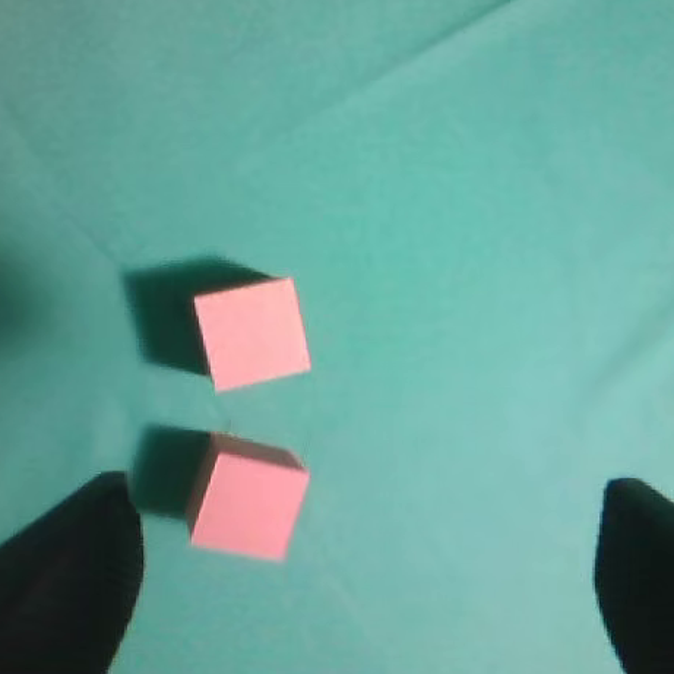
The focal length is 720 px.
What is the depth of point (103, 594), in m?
0.102
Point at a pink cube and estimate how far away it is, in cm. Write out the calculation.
Position in the image: (250, 484)
Edge pixels: (233, 552), (260, 444)
Apparent size = √((260 - 233)² + (552 - 444)²) = 111 px
Physical size ≈ 3.5 cm
Distance from the camera = focal length × physical size / apparent size = 720 × 3.5 / 111 = 22.7 cm
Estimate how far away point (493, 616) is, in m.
0.292
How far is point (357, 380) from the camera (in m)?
0.262
